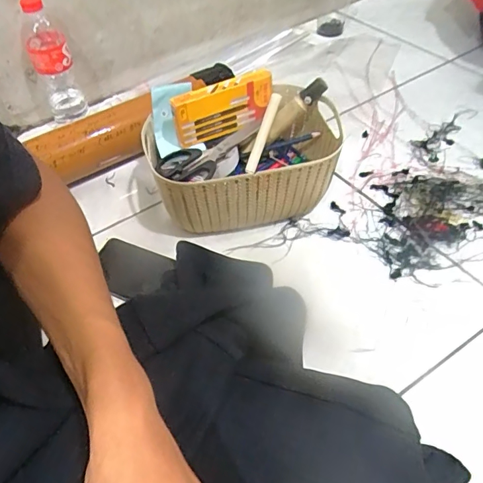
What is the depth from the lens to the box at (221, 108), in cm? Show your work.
Edge pixels: (174, 126), (272, 92)
Real size across the view ≈ 14.5 cm
Size in pixels = sqrt((272 - 174)^2 + (126 - 92)^2) = 104 px
Focal length ≈ 440 px
Distance from the camera = focal length * real size / size in pixels = 440 * 14.5 / 104 = 61.3 cm
